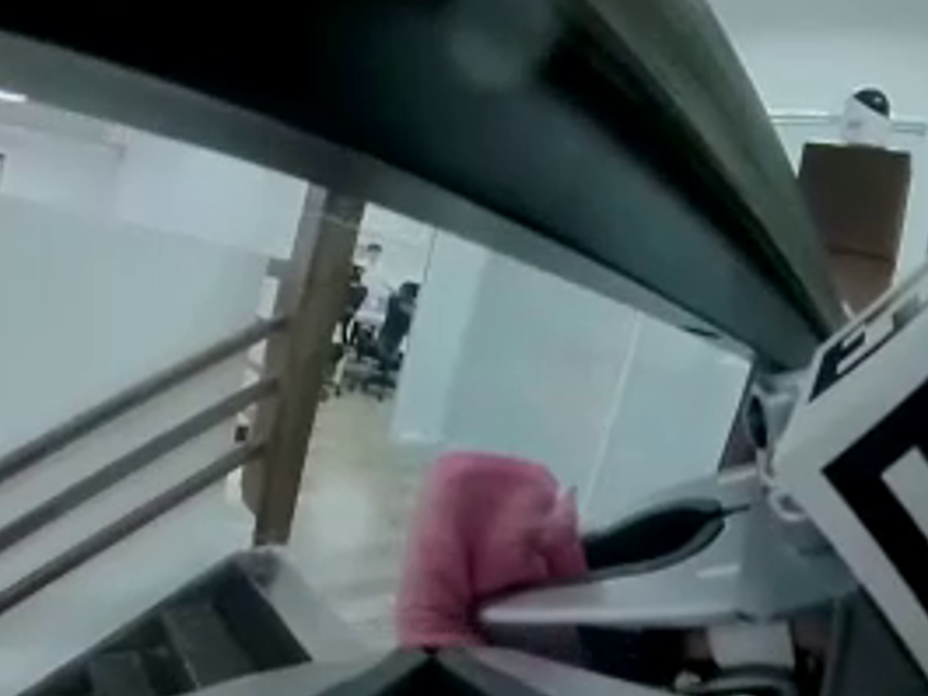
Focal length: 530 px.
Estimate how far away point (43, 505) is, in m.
1.180
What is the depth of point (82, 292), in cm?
114.8
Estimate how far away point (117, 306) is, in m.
1.210
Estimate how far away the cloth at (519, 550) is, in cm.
17.8
